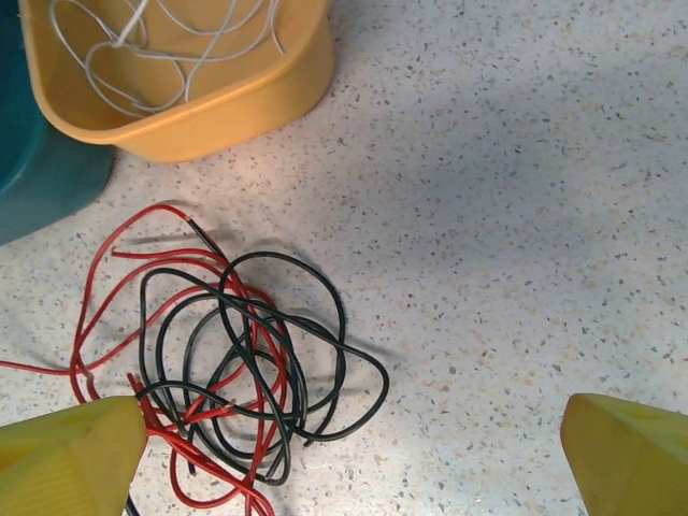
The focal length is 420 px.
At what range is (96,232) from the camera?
280 mm

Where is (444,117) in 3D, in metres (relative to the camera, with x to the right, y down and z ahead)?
(0.056, -0.082, 0.237)

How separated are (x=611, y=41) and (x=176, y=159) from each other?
9.89 inches

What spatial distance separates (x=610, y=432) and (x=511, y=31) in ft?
0.756

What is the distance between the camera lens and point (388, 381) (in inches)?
8.40

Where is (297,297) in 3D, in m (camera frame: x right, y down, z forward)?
(-0.028, 0.020, 0.241)

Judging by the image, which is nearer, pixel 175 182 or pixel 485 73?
pixel 485 73

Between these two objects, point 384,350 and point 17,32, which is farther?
point 17,32

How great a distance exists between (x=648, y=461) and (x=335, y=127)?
0.222 metres

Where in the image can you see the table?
[516, 215]

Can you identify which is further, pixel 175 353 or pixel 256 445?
pixel 175 353

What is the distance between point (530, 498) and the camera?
7.88 inches

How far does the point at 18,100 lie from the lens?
285mm

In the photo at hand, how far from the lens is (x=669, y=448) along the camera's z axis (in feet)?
0.217

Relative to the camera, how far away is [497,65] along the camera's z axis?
23.5 cm

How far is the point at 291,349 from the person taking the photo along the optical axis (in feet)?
0.727

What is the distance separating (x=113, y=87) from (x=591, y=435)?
301 millimetres

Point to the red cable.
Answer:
(88,287)

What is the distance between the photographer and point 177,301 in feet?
0.847
